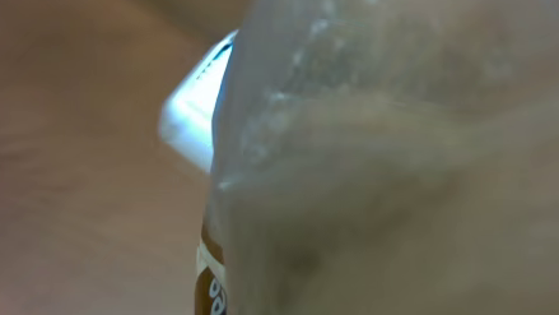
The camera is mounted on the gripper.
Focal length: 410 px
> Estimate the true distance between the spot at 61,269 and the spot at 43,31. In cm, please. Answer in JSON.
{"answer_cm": 31.6}
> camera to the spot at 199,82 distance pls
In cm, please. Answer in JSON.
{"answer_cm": 44.4}
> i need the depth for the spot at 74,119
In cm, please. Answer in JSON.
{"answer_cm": 47.4}
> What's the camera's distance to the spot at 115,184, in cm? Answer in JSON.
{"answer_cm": 44.4}
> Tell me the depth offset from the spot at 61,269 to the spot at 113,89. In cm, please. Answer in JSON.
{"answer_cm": 11.3}
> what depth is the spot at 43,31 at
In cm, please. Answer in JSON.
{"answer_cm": 52.9}
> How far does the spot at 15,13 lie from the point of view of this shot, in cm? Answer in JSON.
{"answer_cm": 53.6}
